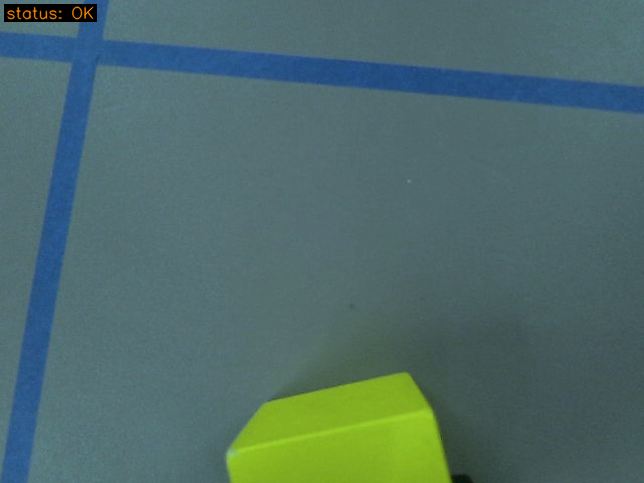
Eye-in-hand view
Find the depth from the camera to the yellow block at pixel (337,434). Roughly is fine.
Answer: Approx. 11 cm.
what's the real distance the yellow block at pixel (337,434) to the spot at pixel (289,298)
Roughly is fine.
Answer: Approx. 6 cm.
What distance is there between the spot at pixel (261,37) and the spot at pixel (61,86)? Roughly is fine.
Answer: Approx. 8 cm.
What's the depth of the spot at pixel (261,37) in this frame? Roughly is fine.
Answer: Approx. 18 cm.
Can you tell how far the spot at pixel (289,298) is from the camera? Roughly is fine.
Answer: Approx. 17 cm.
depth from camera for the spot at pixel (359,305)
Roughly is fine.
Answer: Approx. 17 cm.
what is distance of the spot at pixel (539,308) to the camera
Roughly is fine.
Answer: Approx. 16 cm.
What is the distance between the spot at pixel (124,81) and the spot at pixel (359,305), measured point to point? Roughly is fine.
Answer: Approx. 12 cm.
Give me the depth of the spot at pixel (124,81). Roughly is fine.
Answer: Approx. 18 cm.
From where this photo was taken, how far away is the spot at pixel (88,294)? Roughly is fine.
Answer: Approx. 17 cm.
